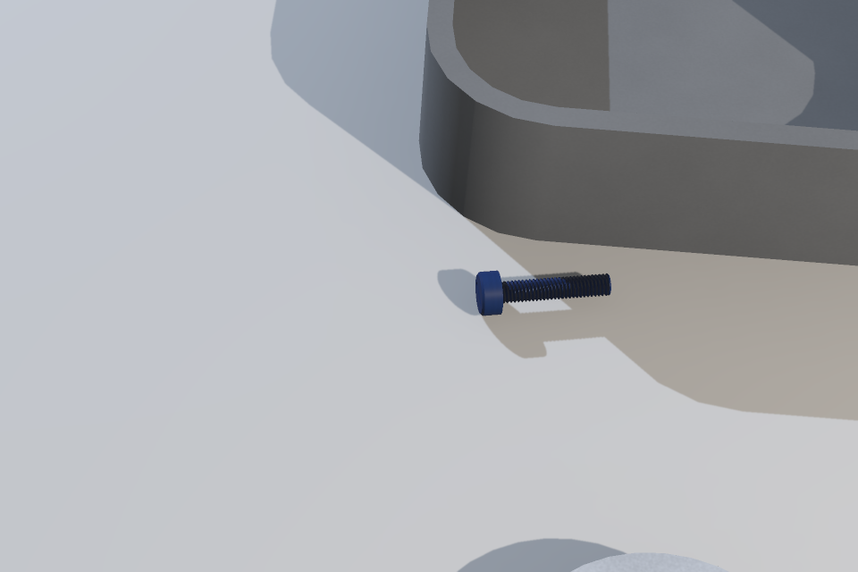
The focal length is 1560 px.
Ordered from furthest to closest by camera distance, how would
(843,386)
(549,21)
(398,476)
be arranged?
(549,21)
(843,386)
(398,476)

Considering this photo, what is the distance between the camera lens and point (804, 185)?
399mm

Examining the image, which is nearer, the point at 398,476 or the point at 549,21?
the point at 398,476

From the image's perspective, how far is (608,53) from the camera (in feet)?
1.527

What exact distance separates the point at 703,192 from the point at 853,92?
86 mm

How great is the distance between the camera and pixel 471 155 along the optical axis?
407mm

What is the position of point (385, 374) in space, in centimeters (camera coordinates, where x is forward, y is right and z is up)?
(39.1, -1.1, -2.2)

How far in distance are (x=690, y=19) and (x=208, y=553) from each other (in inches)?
8.96

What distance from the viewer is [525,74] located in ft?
1.502

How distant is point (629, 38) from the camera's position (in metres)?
0.470

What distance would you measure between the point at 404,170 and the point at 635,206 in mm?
67

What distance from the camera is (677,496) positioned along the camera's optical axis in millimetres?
373

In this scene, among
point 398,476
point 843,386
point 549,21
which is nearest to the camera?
point 398,476

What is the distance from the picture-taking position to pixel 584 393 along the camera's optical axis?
1.281 ft

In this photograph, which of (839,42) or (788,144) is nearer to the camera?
(788,144)

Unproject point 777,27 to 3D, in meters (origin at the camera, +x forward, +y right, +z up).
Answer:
(0.477, 0.106, 0.079)

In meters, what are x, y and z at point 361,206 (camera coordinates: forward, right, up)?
(0.426, -0.018, 0.022)

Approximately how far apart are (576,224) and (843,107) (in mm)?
98

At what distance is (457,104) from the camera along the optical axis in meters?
0.399

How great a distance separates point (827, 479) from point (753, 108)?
124 mm

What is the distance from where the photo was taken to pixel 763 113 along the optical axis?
453mm

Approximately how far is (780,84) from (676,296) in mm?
88

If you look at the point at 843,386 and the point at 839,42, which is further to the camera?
the point at 839,42
